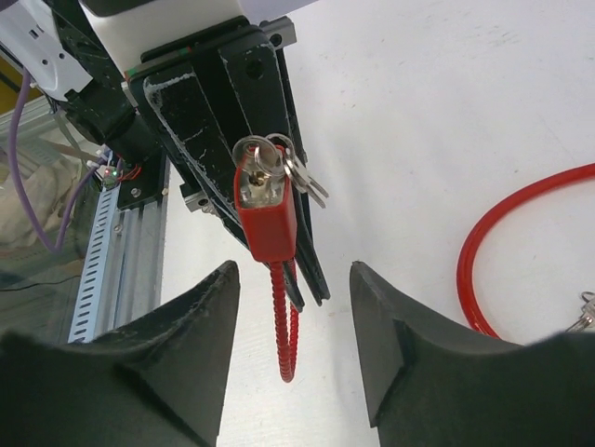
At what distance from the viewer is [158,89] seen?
0.140 meters

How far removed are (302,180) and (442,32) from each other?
47.5cm

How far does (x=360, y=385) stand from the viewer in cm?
29.8

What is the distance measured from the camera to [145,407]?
0.062 m

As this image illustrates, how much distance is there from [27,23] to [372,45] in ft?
1.357

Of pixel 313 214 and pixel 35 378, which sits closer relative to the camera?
pixel 35 378

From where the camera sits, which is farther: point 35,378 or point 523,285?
point 523,285

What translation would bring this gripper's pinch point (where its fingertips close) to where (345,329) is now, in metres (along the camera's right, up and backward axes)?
(0.043, -0.075, -0.175)

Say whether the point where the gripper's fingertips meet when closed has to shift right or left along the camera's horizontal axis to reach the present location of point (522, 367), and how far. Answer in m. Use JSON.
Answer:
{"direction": "right", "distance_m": 0.028}

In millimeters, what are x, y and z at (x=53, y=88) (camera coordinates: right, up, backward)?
(-280, 157, -408)

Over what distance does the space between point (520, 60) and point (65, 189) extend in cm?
98.9

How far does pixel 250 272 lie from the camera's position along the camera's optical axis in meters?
0.387

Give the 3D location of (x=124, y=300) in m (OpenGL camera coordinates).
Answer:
(-0.208, -0.088, -0.428)

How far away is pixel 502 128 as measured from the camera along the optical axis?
0.377 m

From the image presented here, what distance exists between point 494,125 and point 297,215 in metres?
0.315

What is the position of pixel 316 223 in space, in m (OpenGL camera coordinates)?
(0.019, 0.002, -0.391)

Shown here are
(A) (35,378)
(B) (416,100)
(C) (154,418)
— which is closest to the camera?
(A) (35,378)

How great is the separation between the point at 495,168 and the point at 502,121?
0.063 meters

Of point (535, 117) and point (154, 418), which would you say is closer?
point (154, 418)

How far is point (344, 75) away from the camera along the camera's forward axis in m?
0.501

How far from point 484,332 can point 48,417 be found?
11.84 inches

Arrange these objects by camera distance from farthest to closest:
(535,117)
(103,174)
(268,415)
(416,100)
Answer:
(103,174)
(416,100)
(535,117)
(268,415)

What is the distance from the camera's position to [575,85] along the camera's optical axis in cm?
37.6

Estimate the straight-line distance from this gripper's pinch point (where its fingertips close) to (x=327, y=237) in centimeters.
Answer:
23.2

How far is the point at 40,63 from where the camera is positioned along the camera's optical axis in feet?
1.273

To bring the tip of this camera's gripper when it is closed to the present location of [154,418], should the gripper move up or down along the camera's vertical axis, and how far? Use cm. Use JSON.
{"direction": "down", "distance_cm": 1.8}

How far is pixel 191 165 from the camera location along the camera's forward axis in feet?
0.530
